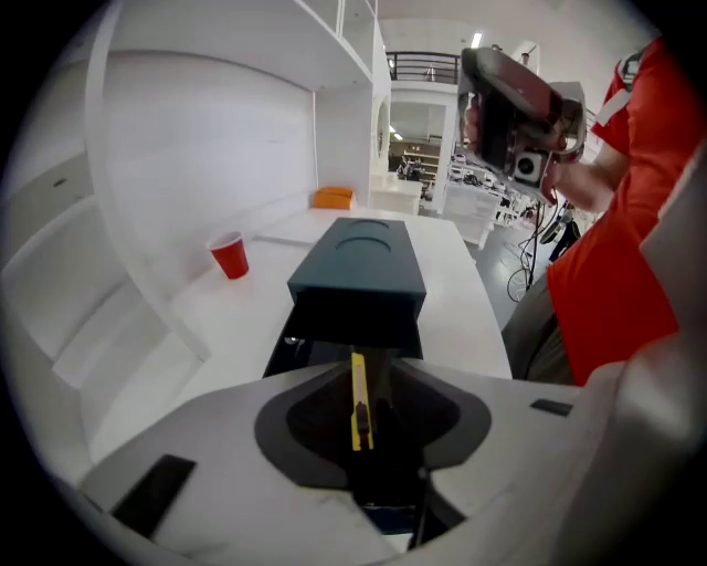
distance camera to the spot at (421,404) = 0.065 metres
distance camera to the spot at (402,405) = 0.078 metres
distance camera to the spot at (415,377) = 0.072 metres
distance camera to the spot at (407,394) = 0.076 metres
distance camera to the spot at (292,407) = 0.055 metres
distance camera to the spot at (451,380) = 0.064 metres
